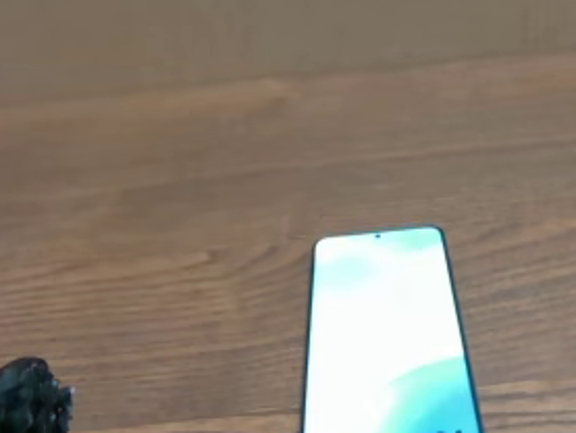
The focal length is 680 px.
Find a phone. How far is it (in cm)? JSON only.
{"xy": [391, 415], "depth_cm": 28.1}
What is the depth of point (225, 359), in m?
0.328
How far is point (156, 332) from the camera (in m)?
0.348
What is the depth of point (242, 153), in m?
0.503
